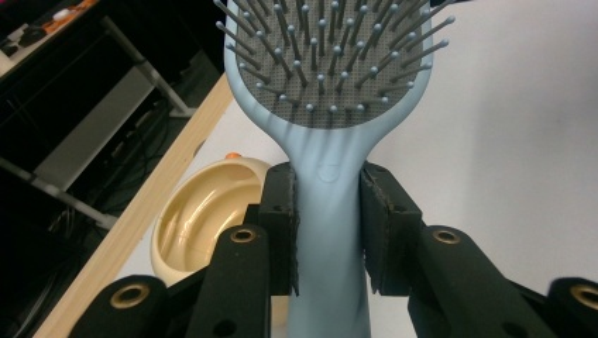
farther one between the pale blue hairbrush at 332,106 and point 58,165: Point 58,165
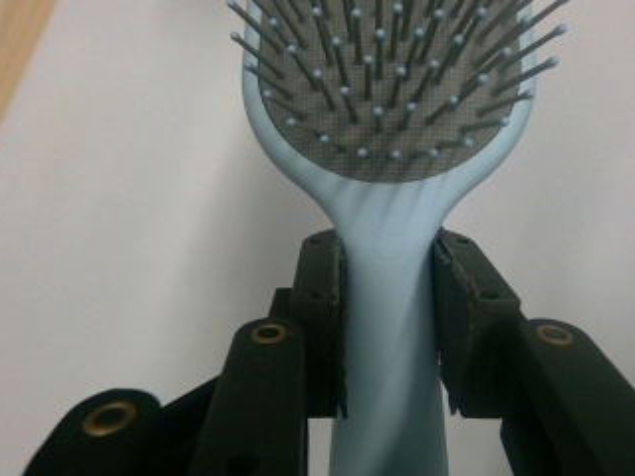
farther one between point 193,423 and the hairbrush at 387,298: The hairbrush at 387,298
